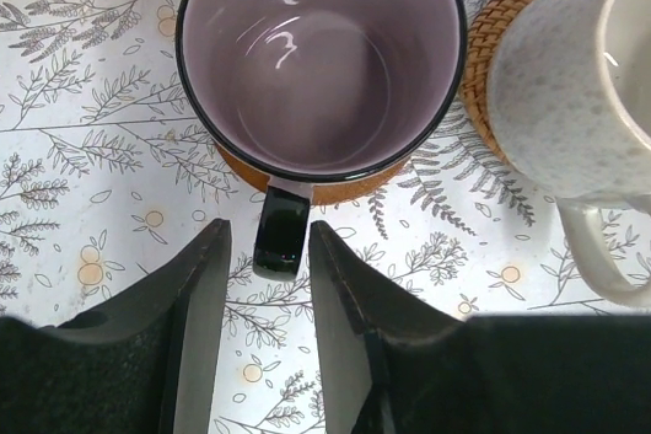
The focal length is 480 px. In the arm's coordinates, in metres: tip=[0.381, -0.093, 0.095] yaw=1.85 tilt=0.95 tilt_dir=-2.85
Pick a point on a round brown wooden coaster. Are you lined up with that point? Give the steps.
Round brown wooden coaster: at (327, 193)
Going straight down, the gripper lands at: (268, 228)
Gap right in the picture ≈ 0.026 m
Gap up in the picture ≈ 0.013 m
Picture right, in the arm's axes = (cos(yaw), sin(yaw)) = (cos(1.85), sin(1.85)) = (-0.276, 0.961)
Picture up, in the arm's axes = (-sin(yaw), cos(yaw)) = (-0.961, -0.276)
Move = gap right × picture right + gap up × picture up = 0.026 × (-0.276, 0.961) + 0.013 × (-0.961, -0.276) = (-0.020, 0.021) m
Target = tip + move = (0.381, -0.093) + (-0.020, 0.021) = (0.361, -0.072) m
Length of the move = √((-0.020)² + 0.021²) = 0.029 m
Lined up (within 0.02 m)? 0.029 ≥ 0.02, so no
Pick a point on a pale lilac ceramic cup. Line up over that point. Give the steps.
Pale lilac ceramic cup: at (321, 35)
Going straight down, the gripper lands at: (268, 228)
Gap right in the picture ≈ 0.020 m
Gap up in the picture ≈ 0.078 m
Picture right, in the arm's axes = (cos(yaw), sin(yaw)) = (cos(1.85), sin(1.85)) = (-0.276, 0.961)
Picture up, in the arm's axes = (-sin(yaw), cos(yaw)) = (-0.961, -0.276)
Move = gap right × picture right + gap up × picture up = 0.020 × (-0.276, 0.961) + 0.078 × (-0.961, -0.276) = (-0.080, -0.002) m
Target = tip + move = (0.381, -0.093) + (-0.080, -0.002) = (0.301, -0.095) m
Length of the move = √((-0.080)² + (-0.002)²) = 0.080 m
Lined up before the move (within 0.02 m)? 0.080 ≥ 0.02, so no
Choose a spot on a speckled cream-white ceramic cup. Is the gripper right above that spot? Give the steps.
Speckled cream-white ceramic cup: at (577, 101)
Going straight down, the gripper lands at: (268, 228)
Gap right in the picture ≈ 0.099 m
Gap up in the picture ≈ 0.041 m
Picture right, in the arm's axes = (cos(yaw), sin(yaw)) = (cos(1.85), sin(1.85)) = (-0.276, 0.961)
Picture up, in the arm's axes = (-sin(yaw), cos(yaw)) = (-0.961, -0.276)
Move = gap right × picture right + gap up × picture up = 0.099 × (-0.276, 0.961) + 0.041 × (-0.961, -0.276) = (-0.067, 0.084) m
Target = tip + move = (0.381, -0.093) + (-0.067, 0.084) = (0.314, -0.009) m
Length of the move = √((-0.067)² + 0.084²) = 0.107 m
Lined up (within 0.02 m)? 0.107 ≥ 0.02, so no
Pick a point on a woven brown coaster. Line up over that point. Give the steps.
Woven brown coaster: at (488, 28)
Going straight down, the gripper lands at: (268, 228)
Gap right in the picture ≈ 0.105 m
Gap up in the picture ≈ 0.094 m
Picture right, in the arm's axes = (cos(yaw), sin(yaw)) = (cos(1.85), sin(1.85)) = (-0.276, 0.961)
Picture up, in the arm's axes = (-sin(yaw), cos(yaw)) = (-0.961, -0.276)
Move = gap right × picture right + gap up × picture up = 0.105 × (-0.276, 0.961) + 0.094 × (-0.961, -0.276) = (-0.119, 0.075) m
Target = tip + move = (0.381, -0.093) + (-0.119, 0.075) = (0.262, -0.018) m
Length of the move = √((-0.119)² + 0.075²) = 0.141 m
Lined up before the move (within 0.02 m)? 0.141 ≥ 0.02, so no
